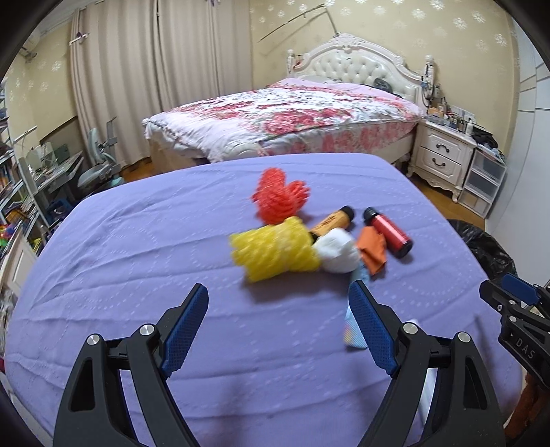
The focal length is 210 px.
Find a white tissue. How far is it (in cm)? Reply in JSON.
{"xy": [337, 250], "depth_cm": 16.8}
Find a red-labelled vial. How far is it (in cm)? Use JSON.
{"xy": [399, 244], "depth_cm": 19.2}
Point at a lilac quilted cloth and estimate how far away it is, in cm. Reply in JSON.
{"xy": [268, 374], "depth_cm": 12.9}
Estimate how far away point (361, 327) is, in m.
0.094
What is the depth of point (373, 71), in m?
1.528
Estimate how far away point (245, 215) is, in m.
0.270
